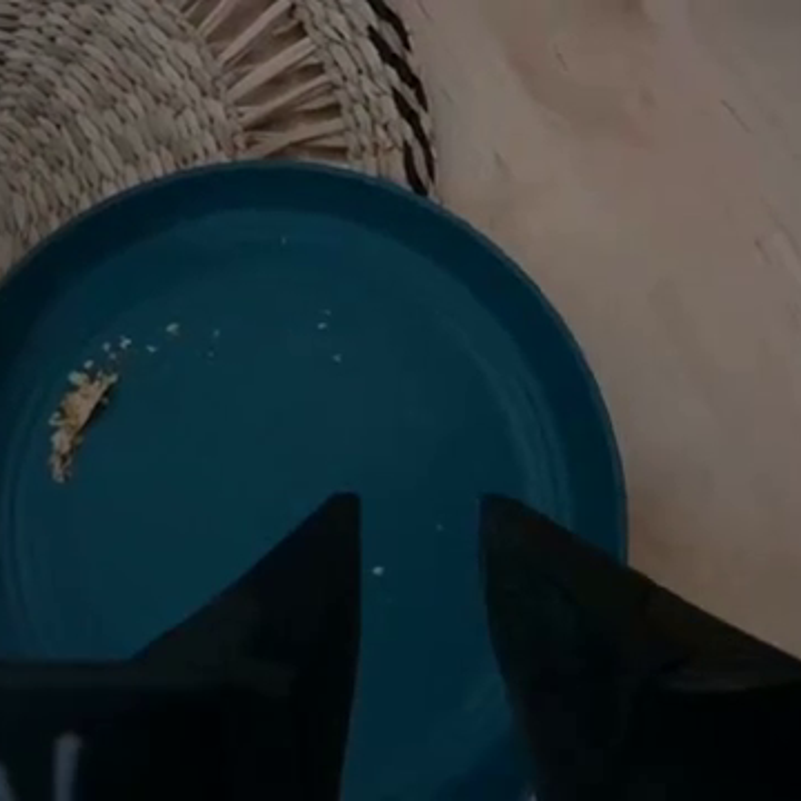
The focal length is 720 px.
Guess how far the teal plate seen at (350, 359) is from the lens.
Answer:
Somewhere near 21.9cm.
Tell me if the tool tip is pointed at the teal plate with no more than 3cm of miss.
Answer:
Yes
